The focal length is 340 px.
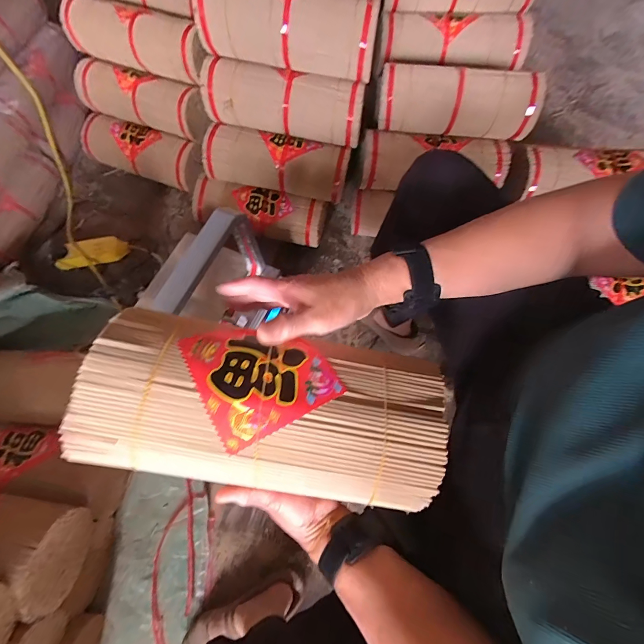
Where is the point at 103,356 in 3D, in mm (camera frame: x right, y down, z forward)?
(-184, 29, 286)

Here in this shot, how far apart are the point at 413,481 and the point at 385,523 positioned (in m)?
0.083

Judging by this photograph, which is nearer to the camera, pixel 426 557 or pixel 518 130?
pixel 426 557

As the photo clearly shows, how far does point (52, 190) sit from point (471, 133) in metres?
1.105

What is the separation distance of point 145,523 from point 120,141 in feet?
3.039

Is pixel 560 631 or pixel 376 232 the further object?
pixel 376 232

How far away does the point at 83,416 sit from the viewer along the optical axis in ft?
0.896

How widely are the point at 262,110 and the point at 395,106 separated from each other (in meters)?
0.277

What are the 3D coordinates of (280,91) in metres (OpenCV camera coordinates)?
(-0.082, -0.455, 0.668)

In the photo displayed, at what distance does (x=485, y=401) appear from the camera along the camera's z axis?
37.3cm

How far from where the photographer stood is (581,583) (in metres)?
0.185

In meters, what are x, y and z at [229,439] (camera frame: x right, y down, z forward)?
(-0.077, 0.098, 0.283)

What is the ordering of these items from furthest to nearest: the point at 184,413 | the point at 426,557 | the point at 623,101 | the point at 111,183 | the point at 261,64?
the point at 623,101
the point at 111,183
the point at 261,64
the point at 426,557
the point at 184,413

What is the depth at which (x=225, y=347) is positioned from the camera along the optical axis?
1.021ft

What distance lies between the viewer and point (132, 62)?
31.05 inches

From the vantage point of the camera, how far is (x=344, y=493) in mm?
302

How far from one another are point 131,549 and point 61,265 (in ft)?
2.269

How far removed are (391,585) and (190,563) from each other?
0.554 meters

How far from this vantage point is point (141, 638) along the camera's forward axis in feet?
2.038

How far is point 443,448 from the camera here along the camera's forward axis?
0.959 ft

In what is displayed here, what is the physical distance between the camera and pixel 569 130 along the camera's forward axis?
111.7 centimetres

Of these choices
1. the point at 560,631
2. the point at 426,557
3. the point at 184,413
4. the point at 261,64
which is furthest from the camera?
the point at 261,64

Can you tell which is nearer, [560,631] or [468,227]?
[560,631]
